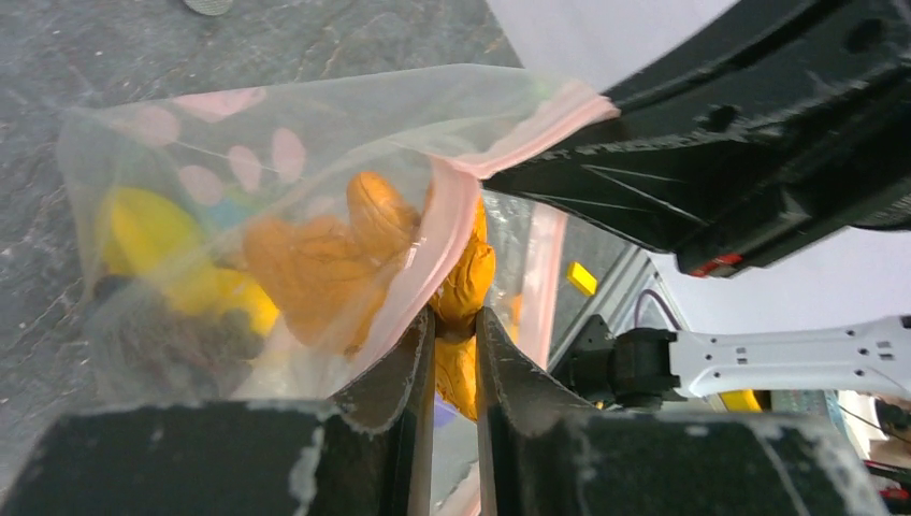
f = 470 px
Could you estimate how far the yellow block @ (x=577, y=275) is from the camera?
65.4 centimetres
